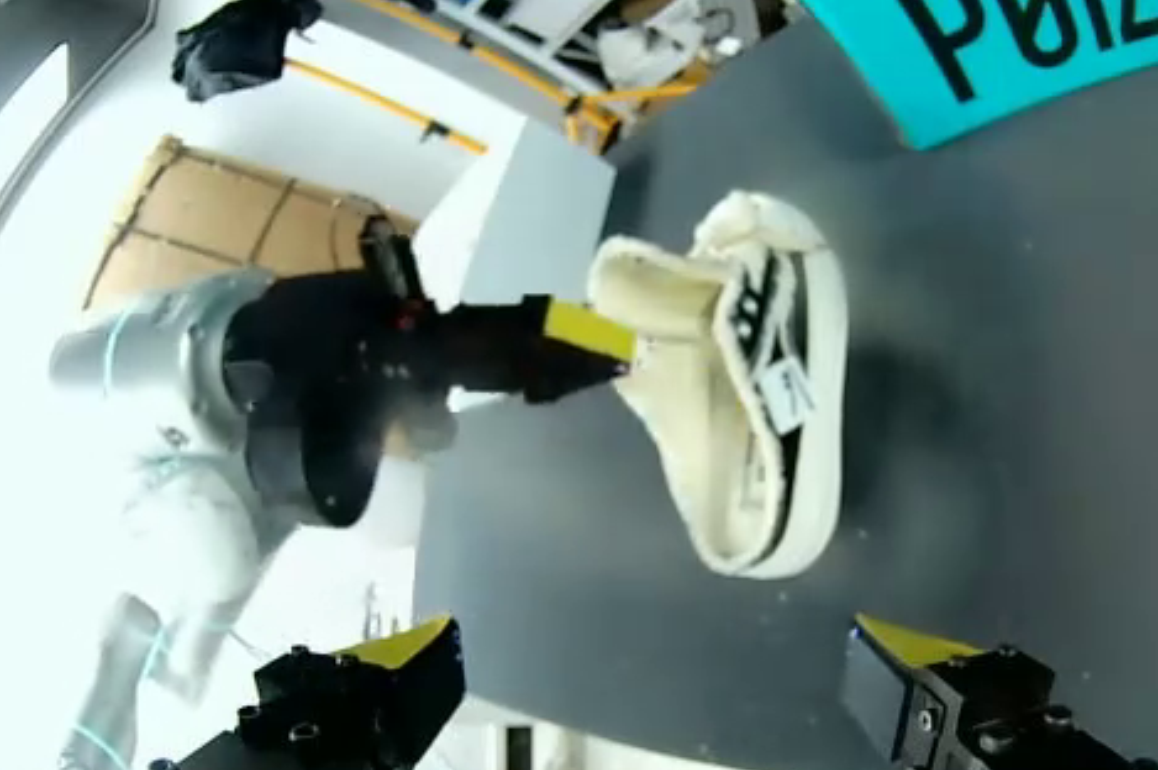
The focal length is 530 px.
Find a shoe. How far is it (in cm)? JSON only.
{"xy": [781, 346], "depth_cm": 27.1}
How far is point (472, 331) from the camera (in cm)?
19.8
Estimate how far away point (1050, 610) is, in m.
0.182
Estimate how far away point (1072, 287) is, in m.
0.201
